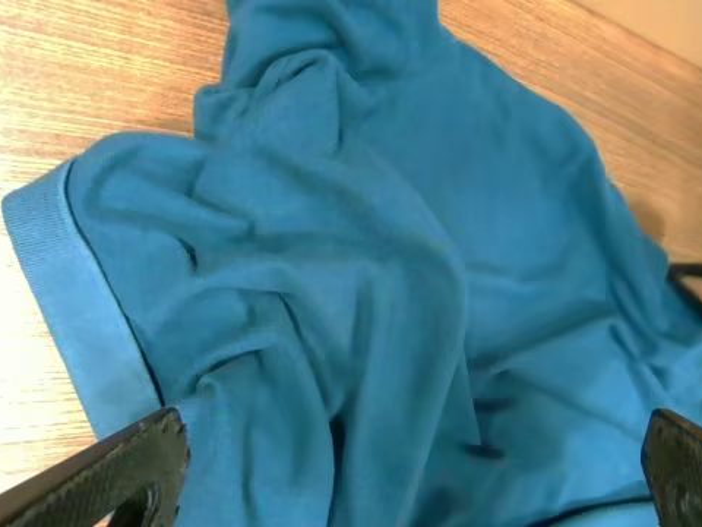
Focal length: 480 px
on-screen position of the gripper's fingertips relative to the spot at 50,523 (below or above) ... Above.
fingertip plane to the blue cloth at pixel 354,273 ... 18.8 centimetres.
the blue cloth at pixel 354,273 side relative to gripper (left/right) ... Left.
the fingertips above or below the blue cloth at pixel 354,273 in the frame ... Below.
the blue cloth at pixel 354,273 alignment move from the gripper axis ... 3.9 centimetres left, then 6.0 centimetres down.
